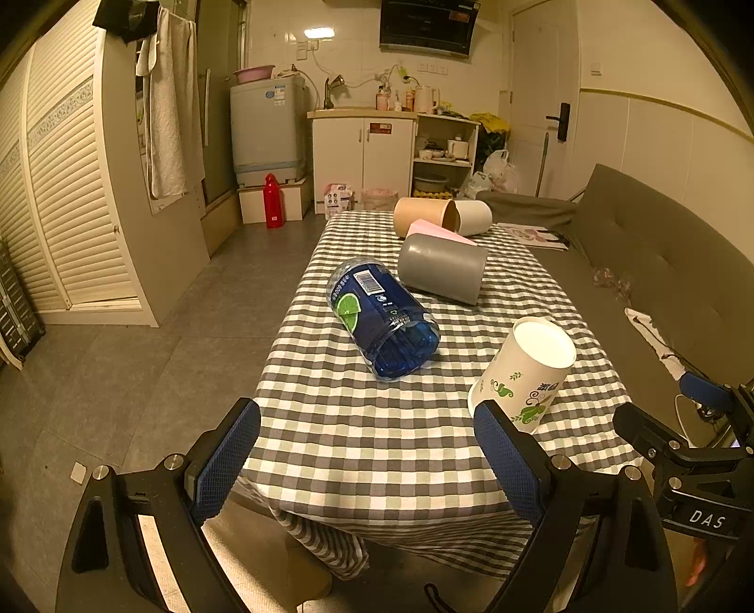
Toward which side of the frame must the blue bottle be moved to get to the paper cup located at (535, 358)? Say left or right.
right
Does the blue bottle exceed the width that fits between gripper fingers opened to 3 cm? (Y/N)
Y
